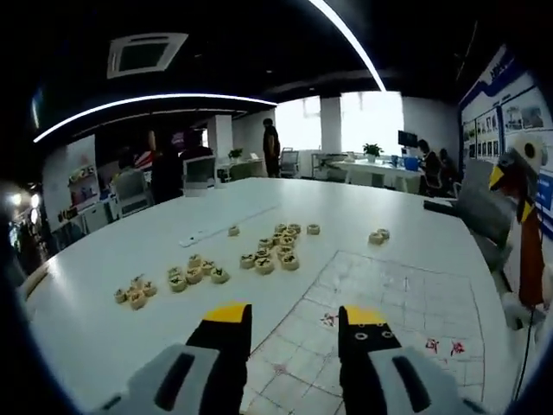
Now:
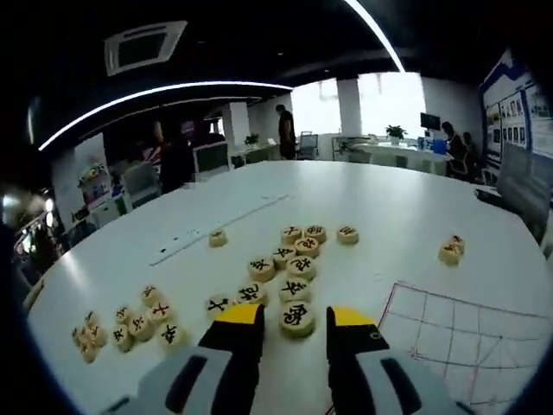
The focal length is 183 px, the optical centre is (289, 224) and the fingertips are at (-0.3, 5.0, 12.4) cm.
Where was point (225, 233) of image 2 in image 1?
[226, 234]
